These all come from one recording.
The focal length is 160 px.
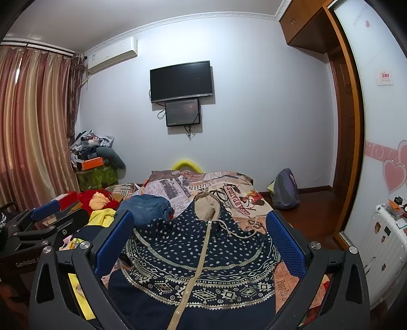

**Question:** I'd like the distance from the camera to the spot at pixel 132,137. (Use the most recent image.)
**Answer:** 6.2 feet.

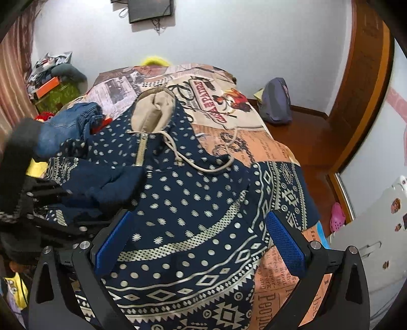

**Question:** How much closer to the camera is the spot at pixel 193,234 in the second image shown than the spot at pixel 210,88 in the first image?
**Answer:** 4.5 feet.

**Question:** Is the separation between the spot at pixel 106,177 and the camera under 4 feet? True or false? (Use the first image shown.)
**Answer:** False.

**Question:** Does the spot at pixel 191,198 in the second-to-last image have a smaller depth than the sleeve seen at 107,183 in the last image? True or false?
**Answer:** False.

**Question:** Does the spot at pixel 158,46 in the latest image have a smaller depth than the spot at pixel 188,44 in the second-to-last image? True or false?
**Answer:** True.

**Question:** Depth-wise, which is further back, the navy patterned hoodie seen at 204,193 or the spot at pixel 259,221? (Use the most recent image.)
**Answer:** The navy patterned hoodie seen at 204,193.

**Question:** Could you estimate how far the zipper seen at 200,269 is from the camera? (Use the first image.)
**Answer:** 1.2 feet.

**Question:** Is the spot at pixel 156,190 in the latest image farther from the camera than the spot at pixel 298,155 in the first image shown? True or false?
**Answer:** False.

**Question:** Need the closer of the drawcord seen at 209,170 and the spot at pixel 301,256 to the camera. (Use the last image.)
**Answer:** The spot at pixel 301,256.

